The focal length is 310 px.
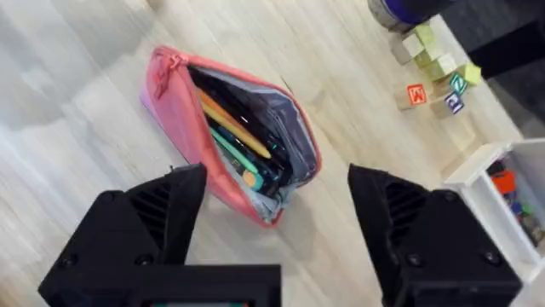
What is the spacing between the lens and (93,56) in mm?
364

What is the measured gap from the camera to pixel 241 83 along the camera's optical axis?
1.059 feet

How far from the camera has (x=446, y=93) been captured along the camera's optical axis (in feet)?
1.601

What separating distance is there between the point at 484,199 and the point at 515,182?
0.067 meters

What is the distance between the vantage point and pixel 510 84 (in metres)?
1.767

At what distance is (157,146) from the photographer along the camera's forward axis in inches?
14.68

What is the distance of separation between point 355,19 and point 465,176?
0.290 metres

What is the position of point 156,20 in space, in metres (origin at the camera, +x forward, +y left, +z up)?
(0.391, 0.151, 0.162)

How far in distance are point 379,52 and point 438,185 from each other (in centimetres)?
22.7

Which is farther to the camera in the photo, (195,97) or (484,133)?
(484,133)

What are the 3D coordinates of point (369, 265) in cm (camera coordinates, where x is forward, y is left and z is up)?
(43.2, -12.9, -16.1)

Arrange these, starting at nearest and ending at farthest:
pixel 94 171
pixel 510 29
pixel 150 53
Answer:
pixel 94 171, pixel 150 53, pixel 510 29

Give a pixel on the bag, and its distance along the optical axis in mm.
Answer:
[171, 102], 318 mm

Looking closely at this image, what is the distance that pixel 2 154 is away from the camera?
32.7 centimetres

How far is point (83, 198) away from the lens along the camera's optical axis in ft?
1.126

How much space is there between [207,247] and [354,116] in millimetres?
272

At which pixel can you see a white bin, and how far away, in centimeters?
(494,182), 46.8 centimeters

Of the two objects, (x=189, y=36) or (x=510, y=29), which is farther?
(x=510, y=29)

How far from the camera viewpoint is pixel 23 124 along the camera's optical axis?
33.6 centimetres
